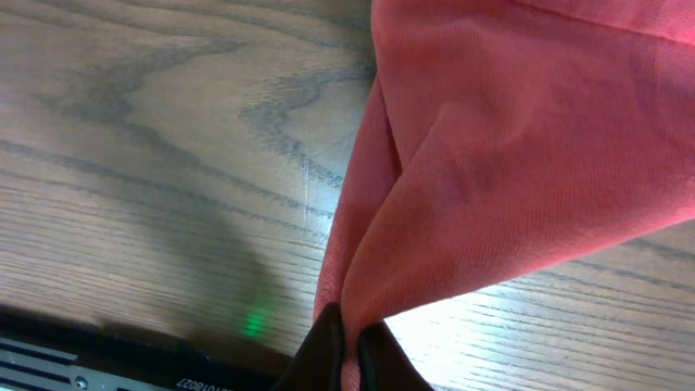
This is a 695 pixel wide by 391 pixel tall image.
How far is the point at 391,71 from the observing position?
0.15 m

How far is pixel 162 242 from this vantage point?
0.21m

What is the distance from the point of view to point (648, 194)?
13.9 cm

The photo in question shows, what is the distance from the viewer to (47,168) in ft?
0.68

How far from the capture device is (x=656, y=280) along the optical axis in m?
0.16

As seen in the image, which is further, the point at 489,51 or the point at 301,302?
the point at 301,302

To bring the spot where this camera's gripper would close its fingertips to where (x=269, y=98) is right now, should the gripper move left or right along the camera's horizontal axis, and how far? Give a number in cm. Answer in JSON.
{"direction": "left", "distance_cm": 3.6}

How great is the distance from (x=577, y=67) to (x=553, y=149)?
3.2 centimetres

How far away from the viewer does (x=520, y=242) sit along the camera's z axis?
144 mm

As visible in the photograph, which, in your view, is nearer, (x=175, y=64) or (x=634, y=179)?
(x=634, y=179)

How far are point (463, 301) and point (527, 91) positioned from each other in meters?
0.11

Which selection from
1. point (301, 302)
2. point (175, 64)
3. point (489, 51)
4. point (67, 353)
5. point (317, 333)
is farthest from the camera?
point (67, 353)

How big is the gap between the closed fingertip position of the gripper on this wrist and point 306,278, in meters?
0.11

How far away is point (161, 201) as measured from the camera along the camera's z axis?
0.20 metres

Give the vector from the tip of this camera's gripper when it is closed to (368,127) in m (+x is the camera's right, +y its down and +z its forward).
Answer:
(0.009, -0.064, 0.059)

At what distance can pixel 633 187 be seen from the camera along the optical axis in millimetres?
140

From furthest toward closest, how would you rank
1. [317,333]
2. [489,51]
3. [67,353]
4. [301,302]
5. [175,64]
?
[67,353]
[301,302]
[175,64]
[489,51]
[317,333]

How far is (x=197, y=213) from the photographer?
197mm

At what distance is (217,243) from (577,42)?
7.78 inches

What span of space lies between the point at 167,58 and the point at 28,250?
0.18 meters

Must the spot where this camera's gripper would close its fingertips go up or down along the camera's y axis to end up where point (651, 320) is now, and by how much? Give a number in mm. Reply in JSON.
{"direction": "down", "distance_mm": 27}

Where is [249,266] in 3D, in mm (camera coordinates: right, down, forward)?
(-59, 41, 205)

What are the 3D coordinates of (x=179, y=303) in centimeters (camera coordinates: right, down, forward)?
(-11.1, 7.0, 22.9)

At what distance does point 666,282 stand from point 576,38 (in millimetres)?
120

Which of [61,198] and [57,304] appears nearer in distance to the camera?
[61,198]

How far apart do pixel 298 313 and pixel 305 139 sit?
0.11 meters

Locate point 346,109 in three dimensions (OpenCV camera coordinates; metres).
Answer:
(-0.001, -0.039, 0.158)
